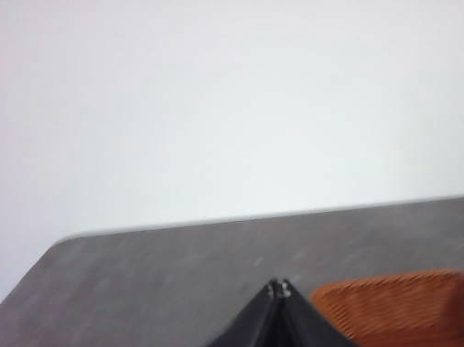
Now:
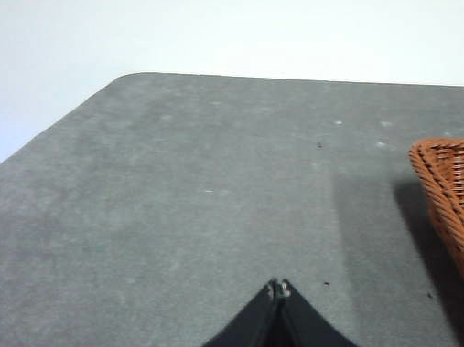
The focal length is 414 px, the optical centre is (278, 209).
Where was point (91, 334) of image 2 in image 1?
out of view
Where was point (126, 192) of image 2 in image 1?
out of view
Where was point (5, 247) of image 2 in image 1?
out of view
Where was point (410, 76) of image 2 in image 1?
[314, 204]
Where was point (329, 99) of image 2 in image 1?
[248, 237]
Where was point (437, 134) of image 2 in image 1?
[337, 263]
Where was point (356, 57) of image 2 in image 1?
[266, 197]
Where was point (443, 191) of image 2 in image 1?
hidden
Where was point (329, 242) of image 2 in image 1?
out of view
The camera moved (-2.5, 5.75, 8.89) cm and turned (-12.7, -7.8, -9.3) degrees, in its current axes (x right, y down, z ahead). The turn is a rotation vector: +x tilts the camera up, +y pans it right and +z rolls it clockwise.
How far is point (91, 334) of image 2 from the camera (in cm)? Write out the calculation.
Same point in image 1: out of view, so can't triangulate
Depth by eye ≈ 25.8 cm
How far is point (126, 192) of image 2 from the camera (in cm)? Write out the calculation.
Same point in image 1: out of view, so can't triangulate
Depth by eye ≈ 39.7 cm
